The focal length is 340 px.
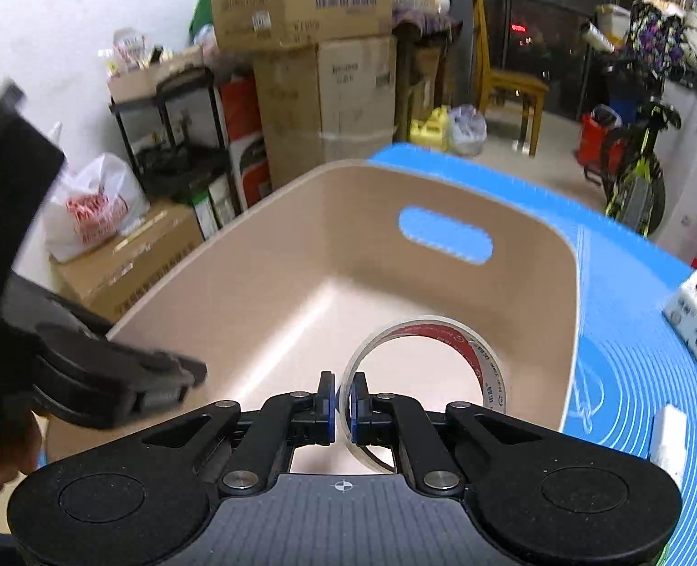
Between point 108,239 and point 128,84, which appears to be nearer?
point 128,84

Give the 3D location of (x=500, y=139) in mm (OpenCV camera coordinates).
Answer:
(927, -887, 1803)

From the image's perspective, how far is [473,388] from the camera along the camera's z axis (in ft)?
0.798

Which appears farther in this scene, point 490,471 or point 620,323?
point 620,323

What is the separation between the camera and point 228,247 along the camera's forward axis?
0.202 m

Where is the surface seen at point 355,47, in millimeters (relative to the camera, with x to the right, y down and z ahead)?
(20, -638, 756)

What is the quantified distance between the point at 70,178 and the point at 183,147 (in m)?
0.350

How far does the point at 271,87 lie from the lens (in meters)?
0.818

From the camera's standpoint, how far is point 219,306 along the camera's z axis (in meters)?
0.210

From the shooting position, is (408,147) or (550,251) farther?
(408,147)

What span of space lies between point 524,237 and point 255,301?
0.658 feet

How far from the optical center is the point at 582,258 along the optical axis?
1.162 feet

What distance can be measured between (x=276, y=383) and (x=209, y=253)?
0.115m

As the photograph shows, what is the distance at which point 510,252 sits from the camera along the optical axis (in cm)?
23.4

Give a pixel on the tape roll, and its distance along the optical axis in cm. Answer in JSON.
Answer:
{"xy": [424, 384], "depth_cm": 24.8}

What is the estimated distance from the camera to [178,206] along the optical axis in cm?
88.4

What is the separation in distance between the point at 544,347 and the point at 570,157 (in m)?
2.163

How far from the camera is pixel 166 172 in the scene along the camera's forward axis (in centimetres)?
88.7
